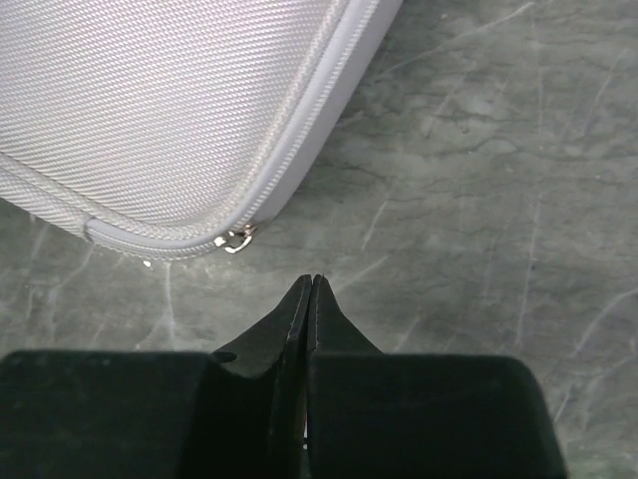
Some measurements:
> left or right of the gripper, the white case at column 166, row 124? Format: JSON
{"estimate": "left"}
